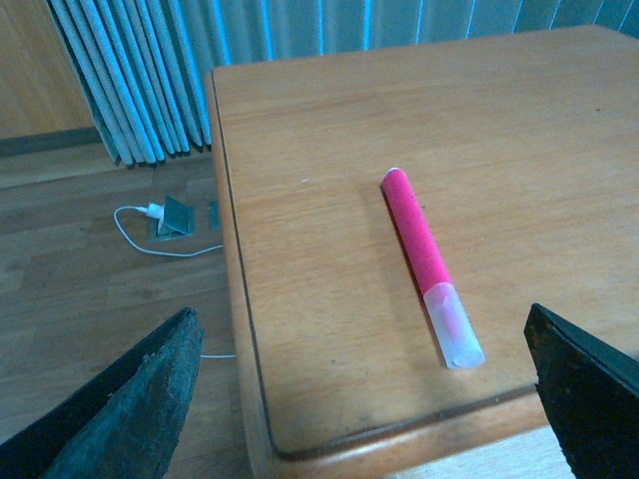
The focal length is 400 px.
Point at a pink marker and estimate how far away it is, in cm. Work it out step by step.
Pixel: (429, 264)
Endpoints: (414, 275), (445, 263)
Size in the image = √((445 - 414)² + (275 - 263)²) = 33 px
Physical size ≈ 1.6 cm
Distance from the camera = focal length × physical size / size in the image = 400 × 1.6 / 33 = 19.4 cm
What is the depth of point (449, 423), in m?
0.157
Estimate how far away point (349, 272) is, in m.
0.213
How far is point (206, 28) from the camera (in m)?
1.068
